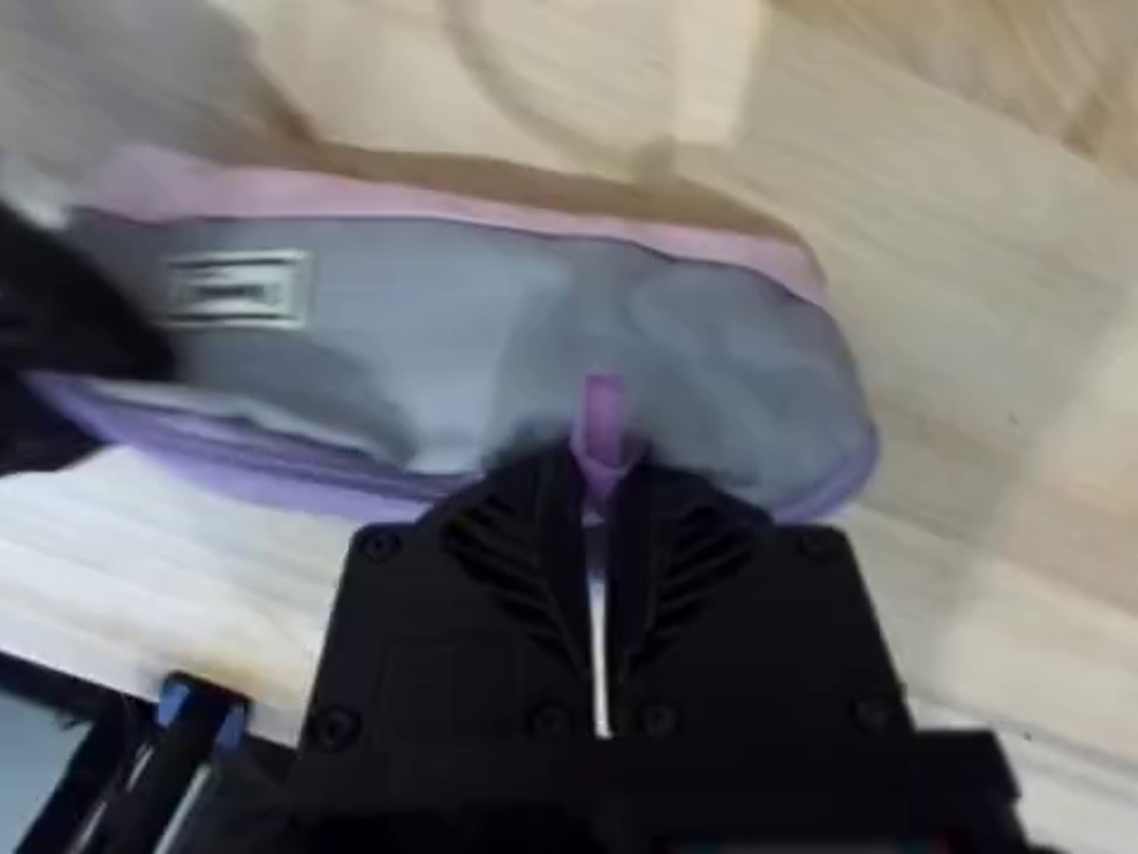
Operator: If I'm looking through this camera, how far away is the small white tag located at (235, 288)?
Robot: Approx. 223 mm.
